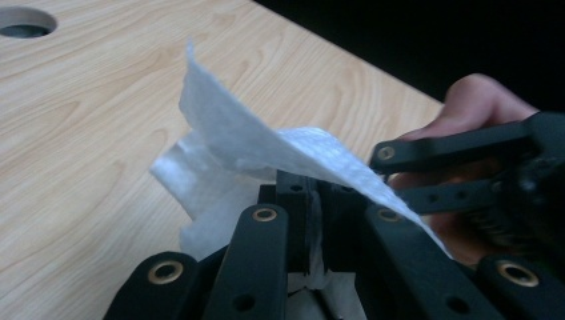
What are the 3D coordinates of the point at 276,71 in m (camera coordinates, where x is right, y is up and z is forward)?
(-0.005, 0.097, 0.318)

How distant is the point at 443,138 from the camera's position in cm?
11.1

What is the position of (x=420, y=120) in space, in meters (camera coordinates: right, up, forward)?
(0.168, 0.047, 0.347)

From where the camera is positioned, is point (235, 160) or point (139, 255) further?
point (139, 255)

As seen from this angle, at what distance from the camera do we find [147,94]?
0.787 ft

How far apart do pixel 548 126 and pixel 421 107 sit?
281 millimetres

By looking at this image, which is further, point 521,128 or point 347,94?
point 347,94

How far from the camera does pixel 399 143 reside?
0.115 m

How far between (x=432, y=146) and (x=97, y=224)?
0.179 meters

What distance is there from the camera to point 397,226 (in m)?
0.068

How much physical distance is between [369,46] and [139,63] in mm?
352

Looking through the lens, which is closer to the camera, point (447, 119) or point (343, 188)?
point (343, 188)

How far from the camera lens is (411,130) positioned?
32.8 centimetres

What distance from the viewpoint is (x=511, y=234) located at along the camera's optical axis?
109mm

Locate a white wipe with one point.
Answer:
(267,154)

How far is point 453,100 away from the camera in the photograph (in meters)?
0.131

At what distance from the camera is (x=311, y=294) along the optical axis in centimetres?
8.8

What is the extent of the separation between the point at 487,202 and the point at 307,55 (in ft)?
0.974
